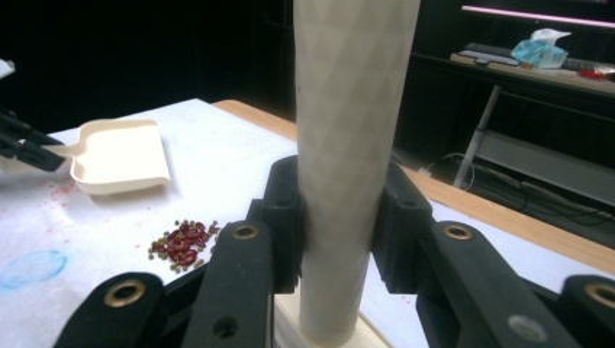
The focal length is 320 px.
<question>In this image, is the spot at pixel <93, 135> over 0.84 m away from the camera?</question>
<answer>No.</answer>
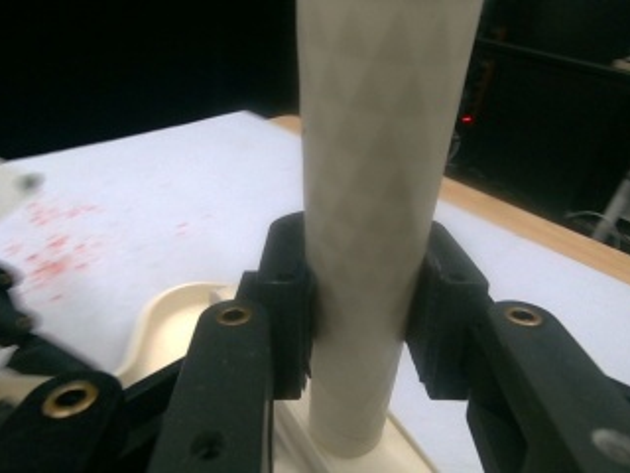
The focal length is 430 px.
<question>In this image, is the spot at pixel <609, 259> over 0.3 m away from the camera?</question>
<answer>Yes.</answer>
